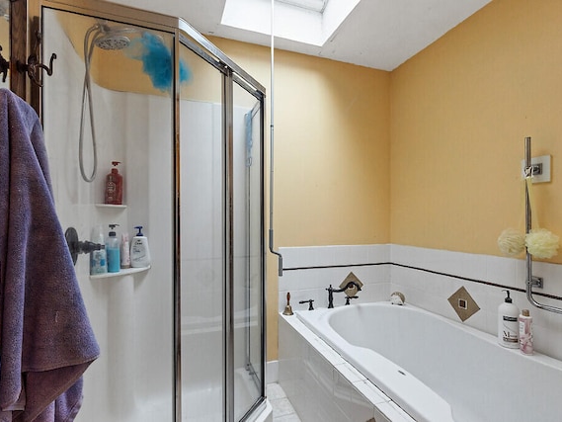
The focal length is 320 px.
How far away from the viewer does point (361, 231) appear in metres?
2.32

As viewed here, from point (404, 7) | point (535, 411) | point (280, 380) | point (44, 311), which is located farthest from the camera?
point (280, 380)

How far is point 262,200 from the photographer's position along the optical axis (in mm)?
1871

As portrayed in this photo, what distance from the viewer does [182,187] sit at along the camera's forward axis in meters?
1.28

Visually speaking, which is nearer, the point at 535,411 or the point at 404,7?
the point at 535,411

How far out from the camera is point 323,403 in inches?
55.9

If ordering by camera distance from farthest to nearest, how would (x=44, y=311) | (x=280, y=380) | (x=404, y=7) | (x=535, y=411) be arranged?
(x=280, y=380)
(x=404, y=7)
(x=535, y=411)
(x=44, y=311)

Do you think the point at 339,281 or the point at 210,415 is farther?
the point at 339,281

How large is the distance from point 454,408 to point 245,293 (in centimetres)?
117

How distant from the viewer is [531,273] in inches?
54.3

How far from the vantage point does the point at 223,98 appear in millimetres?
1533

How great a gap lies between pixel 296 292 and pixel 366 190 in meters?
0.91

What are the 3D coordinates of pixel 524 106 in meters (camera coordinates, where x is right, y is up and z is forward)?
(1.14, 0.49, 1.45)

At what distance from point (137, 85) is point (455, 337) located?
1965mm

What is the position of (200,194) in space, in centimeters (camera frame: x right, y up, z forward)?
(-36, 8, 143)

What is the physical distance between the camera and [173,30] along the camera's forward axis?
3.81ft

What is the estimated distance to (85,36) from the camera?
1093 mm

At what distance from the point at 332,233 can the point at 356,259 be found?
0.27 meters

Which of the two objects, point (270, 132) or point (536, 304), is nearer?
point (536, 304)

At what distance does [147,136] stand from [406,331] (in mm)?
1848

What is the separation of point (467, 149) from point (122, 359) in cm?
202

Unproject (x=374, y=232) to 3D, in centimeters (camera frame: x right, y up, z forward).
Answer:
(71, -16, 236)

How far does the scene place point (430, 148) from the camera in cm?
203
